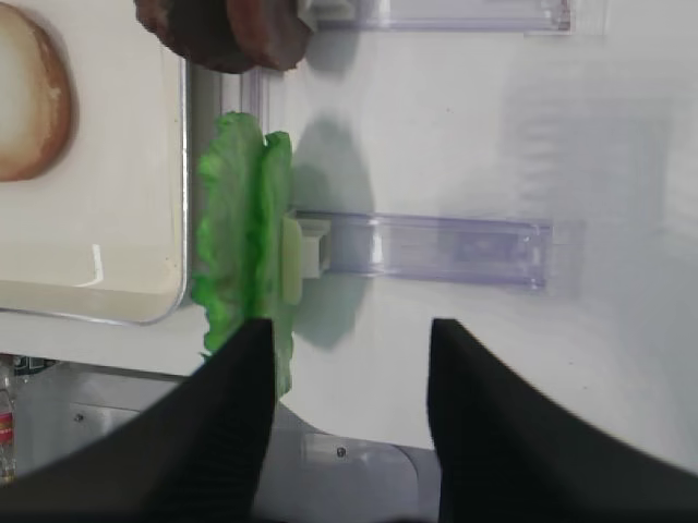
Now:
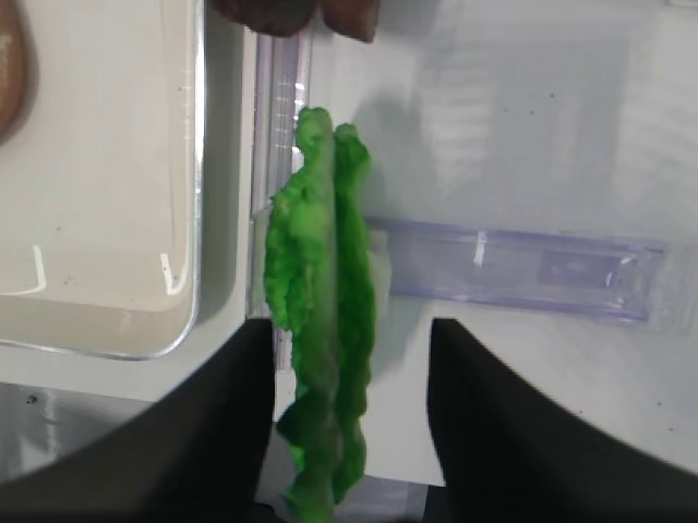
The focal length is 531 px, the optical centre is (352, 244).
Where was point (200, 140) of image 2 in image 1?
[187, 154]
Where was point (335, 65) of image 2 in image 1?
[286, 97]
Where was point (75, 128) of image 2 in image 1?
[103, 153]
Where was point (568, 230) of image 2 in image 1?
[473, 214]
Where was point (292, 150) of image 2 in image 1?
hidden
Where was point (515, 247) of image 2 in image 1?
[433, 230]
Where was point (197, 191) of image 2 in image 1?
[188, 193]
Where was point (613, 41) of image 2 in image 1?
[489, 67]
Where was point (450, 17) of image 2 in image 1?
[367, 58]
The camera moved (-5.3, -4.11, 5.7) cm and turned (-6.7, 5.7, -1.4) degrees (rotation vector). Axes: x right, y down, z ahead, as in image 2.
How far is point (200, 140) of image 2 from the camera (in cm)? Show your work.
Same point in image 1: (187, 154)
Lens distortion: small
Corrected for the turn = (187, 154) rotated by (6.7, -5.7, 1.4) degrees = (124, 79)
Shift in x = 124 − 200 = -76 px
Pixels from centre = 124 − 352 = -228 px
Depth = (focal length × move right − pixels from centre × move ahead) / shift = (531 × (-5.3) − (-228) × 5.7) / (-76) = (-2814.3 − (-1299.6)) / (-76) = -1514.7 / (-76) = 19.9 cm
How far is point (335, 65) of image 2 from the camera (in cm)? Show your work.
Same point in image 1: (286, 97)
Lens distortion: small
Corrected for the turn = (286, 97) rotated by (6.7, -5.7, 1.4) degrees = (232, 22)
Shift in x = 232 − 335 = -103 px
Pixels from centre = 232 − 352 = -120 px
Depth = (focal length × move right − pixels from centre × move ahead) / shift = (531 × (-5.3) − (-120) × 5.7) / (-103) = (-2814.3 − (-684)) / (-103) = -2130.3 / (-103) = 20.7 cm
